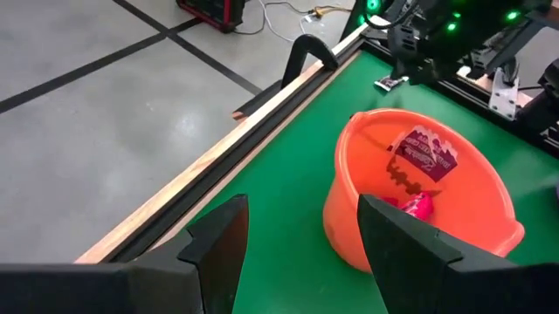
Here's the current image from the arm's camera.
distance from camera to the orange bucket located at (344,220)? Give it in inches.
10.0
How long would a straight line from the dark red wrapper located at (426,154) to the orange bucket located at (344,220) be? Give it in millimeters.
136
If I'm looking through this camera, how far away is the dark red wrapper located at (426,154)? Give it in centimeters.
31.6
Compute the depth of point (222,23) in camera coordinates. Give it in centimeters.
189.9
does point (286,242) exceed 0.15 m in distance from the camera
yes
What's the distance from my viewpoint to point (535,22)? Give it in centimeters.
114.4
